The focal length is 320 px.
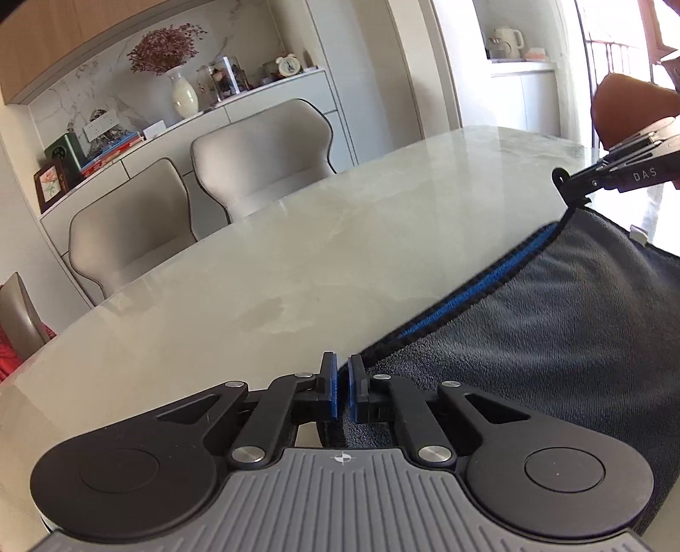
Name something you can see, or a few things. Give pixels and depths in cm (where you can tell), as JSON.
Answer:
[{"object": "marble table", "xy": [298, 237], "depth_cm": 35.7}, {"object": "grey towel", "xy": [552, 322], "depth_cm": 16.3}, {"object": "orange chair", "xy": [629, 105]}]

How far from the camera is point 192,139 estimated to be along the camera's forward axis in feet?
3.149

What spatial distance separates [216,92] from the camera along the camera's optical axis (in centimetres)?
108.5

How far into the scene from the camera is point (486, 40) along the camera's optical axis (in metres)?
1.516

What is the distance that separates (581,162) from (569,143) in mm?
97

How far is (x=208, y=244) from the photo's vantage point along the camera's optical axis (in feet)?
1.388

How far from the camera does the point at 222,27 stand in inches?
40.56

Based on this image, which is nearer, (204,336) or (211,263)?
(204,336)

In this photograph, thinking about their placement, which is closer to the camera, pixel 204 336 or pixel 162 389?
pixel 162 389

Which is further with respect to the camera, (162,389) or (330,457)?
(162,389)

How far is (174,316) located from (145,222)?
2.309 feet

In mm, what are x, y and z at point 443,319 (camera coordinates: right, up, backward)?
(64, -21, -193)

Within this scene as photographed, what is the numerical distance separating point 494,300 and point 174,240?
92.6 centimetres

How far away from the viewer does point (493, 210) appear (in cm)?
29.2

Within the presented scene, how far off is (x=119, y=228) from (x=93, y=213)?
118 millimetres

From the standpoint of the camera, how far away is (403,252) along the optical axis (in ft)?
0.911

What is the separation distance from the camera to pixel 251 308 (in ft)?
0.901

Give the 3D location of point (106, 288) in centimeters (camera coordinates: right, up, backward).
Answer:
(-76.8, -0.9, -83.2)
